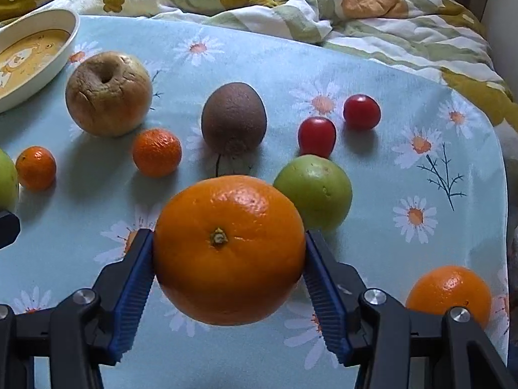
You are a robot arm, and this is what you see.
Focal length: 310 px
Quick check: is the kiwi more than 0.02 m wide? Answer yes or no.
yes

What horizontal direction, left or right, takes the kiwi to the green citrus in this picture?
right

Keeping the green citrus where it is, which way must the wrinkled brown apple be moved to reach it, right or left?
right

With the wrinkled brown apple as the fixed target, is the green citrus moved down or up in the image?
up

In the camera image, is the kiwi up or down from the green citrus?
up

